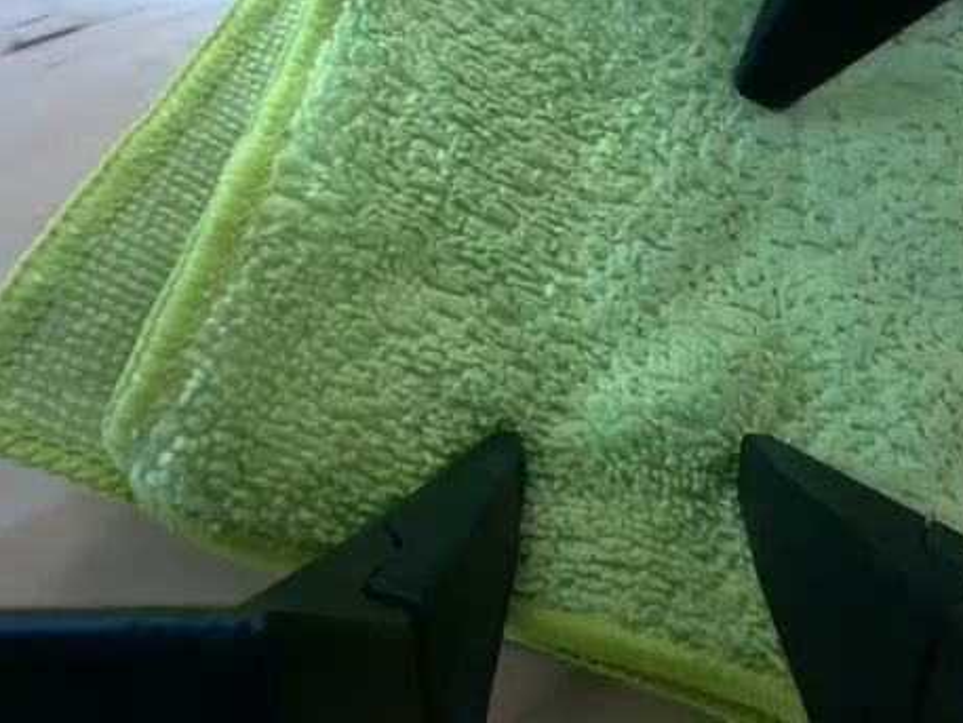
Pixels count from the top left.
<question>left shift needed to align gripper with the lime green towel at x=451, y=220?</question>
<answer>Yes.</answer>
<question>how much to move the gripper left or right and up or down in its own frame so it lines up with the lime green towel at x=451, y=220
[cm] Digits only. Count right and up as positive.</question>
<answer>[-3, 4]</answer>
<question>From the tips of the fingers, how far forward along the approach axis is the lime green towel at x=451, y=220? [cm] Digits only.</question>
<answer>2</answer>
